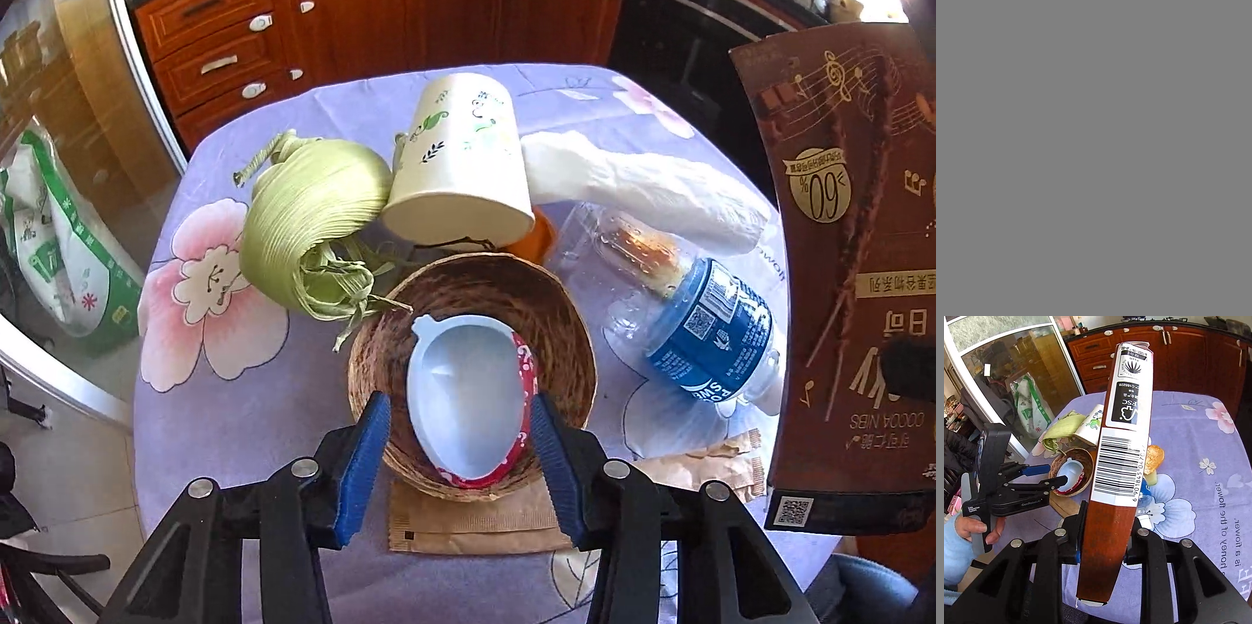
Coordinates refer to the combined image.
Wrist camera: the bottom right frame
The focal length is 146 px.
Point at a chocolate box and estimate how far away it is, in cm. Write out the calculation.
Pixel: (1122, 448)
Edges: (1094, 469), (1142, 477)
Size in the image = sqrt((1142 - 1094)**2 + (477 - 469)**2) = 49 px
Real size ~ 2.4 cm
Distance from the camera = focal length * real size / size in the image = 146 * 2.4 / 49 = 7.2 cm
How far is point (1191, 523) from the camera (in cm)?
18.6
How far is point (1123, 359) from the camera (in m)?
0.068
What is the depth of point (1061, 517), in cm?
25.6
